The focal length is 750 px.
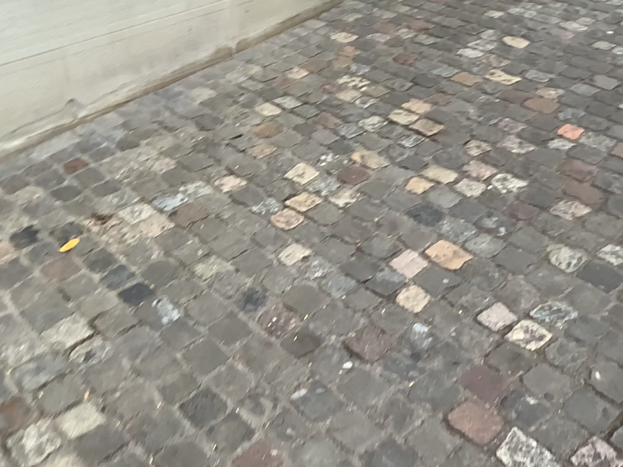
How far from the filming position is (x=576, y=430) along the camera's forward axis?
1619 millimetres

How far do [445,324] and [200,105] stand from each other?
1.42 metres

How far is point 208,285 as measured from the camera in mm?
2006

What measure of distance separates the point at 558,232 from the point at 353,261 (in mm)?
595

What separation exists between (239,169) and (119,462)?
1.15 meters

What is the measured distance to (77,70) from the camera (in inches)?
104

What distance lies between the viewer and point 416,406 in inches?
66.1

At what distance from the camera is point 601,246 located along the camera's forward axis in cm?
211

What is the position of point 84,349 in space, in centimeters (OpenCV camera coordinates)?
(-56, 29, 182)

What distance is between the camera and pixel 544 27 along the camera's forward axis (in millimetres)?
3356

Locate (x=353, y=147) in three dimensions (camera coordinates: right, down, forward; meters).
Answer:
(0.14, -0.29, 2.55)

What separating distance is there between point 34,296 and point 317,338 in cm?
77

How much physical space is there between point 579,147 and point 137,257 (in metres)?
1.49

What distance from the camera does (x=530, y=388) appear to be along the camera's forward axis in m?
1.71

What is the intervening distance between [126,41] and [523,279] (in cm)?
169

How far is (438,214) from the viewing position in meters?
2.25

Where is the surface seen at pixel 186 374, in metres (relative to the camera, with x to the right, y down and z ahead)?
(-0.29, 0.33, 1.76)

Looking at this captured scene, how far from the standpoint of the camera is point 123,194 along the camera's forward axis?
7.76 ft
